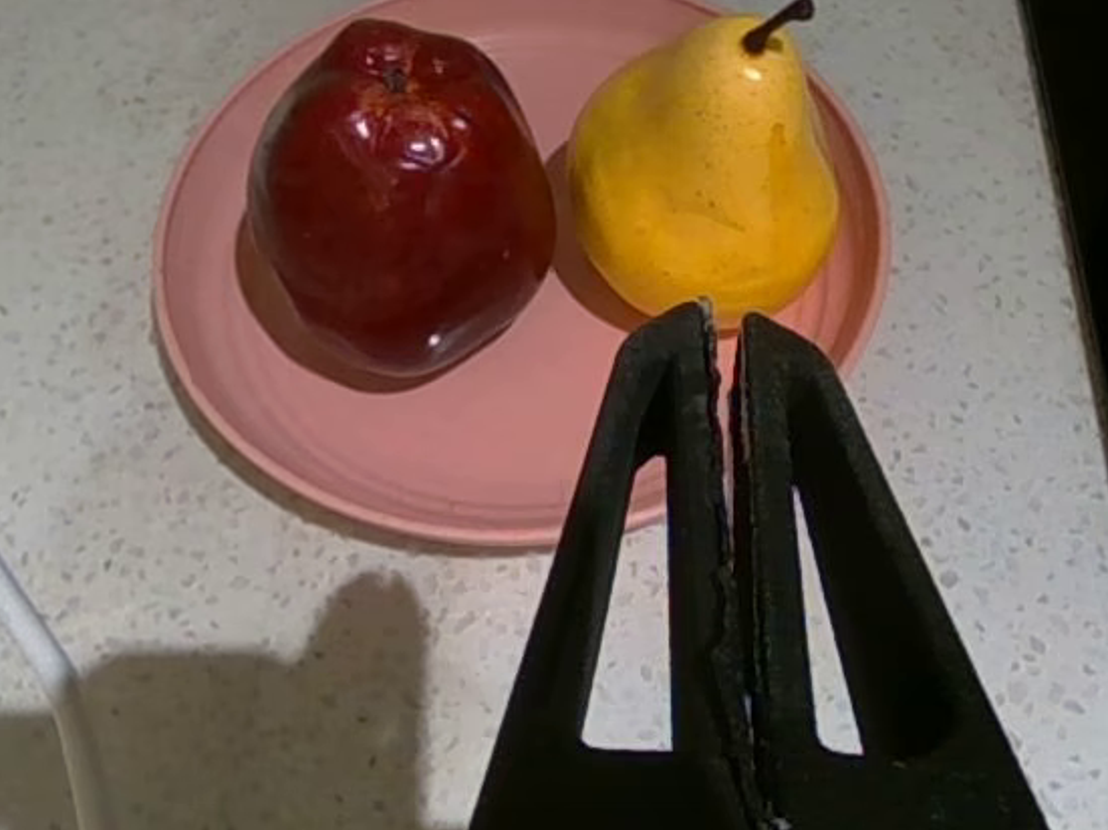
> In this picture, how far from the camera is the pear?
a) 0.318 m b) 0.087 m c) 0.166 m d) 0.045 m
a)
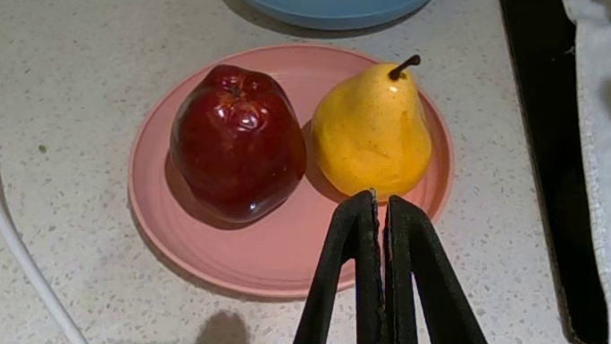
> In this picture, how far from the camera is the pear?
a) 0.641 m b) 0.319 m
b)
